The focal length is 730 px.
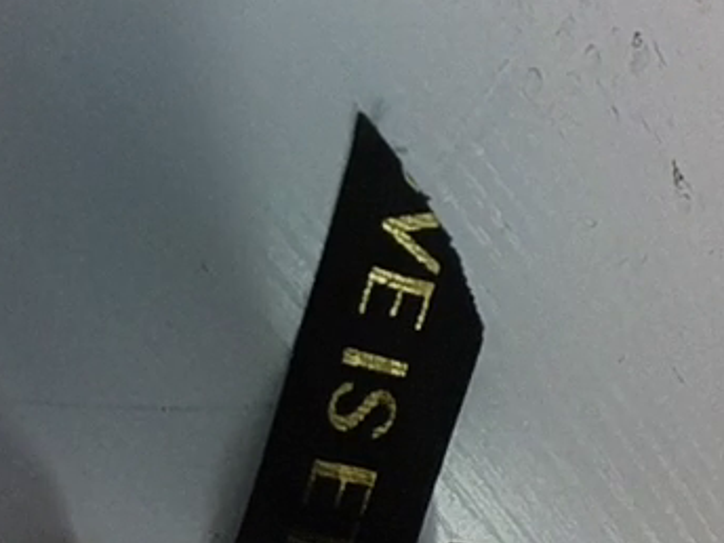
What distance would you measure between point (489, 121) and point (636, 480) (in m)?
0.063

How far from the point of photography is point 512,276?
100 mm

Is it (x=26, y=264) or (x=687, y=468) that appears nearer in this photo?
(x=26, y=264)

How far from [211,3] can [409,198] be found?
0.118 ft

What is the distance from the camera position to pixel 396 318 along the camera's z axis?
98 millimetres

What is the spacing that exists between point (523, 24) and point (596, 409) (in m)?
0.058

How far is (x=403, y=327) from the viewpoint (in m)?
0.098

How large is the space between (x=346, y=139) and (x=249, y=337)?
29 millimetres

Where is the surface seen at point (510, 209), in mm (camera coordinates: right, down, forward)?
(21, -8, 99)

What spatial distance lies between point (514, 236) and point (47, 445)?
7.0cm

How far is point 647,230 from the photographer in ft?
0.341

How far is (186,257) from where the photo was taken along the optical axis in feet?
0.297

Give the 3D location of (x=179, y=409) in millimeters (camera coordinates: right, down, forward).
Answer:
(-24, 19, 94)

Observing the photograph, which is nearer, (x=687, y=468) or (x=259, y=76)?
(x=259, y=76)

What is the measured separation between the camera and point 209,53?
0.285 ft

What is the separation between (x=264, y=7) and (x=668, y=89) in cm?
6.1

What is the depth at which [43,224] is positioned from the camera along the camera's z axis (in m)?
0.086

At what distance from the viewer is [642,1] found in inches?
3.87

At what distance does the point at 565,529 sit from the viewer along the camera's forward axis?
0.110m

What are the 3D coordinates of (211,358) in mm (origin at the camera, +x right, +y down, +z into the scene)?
(-20, 12, 93)
